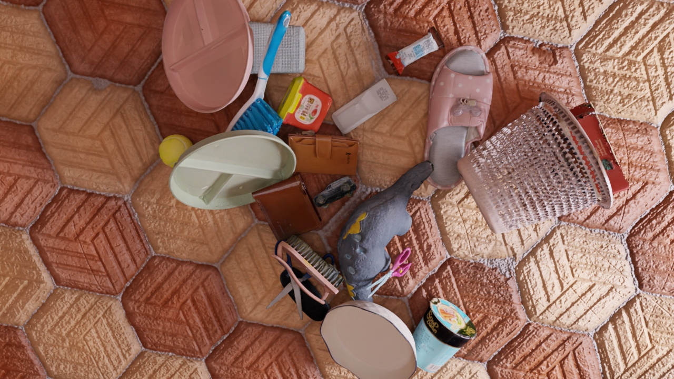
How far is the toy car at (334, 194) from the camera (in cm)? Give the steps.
Edge pixels: (313, 202), (355, 183)
Real span parallel to the image plane ≈ 9.0 cm
Apparent span = sqrt((355 - 313)^2 + (202 - 183)^2) = 46 px
Focal length ≈ 480 px
Depth = focal length * real span / apparent span = 480 * 9.0 / 46 = 93.9 cm
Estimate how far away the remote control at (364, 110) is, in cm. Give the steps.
Edge pixels: (336, 125), (391, 88)
Real span parallel to the image plane ≈ 12.8 cm
Apparent span = sqrt((391 - 336)^2 + (125 - 88)^2) = 66 px
Depth = focal length * real span / apparent span = 480 * 12.8 / 66 = 93.1 cm
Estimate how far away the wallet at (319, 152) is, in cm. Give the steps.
Edge pixels: (288, 144), (358, 149)
Real span parallel to the image plane ≈ 13.3 cm
Apparent span = sqrt((358 - 288)^2 + (149 - 144)^2) = 70 px
Depth = focal length * real span / apparent span = 480 * 13.3 / 70 = 91.2 cm
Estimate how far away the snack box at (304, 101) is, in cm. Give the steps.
Edge pixels: (306, 80), (284, 124)
Real span parallel to the image plane ≈ 9.2 cm
Apparent span = sqrt((306 - 284)^2 + (124 - 80)^2) = 49 px
Depth = focal length * real span / apparent span = 480 * 9.2 / 49 = 90.1 cm
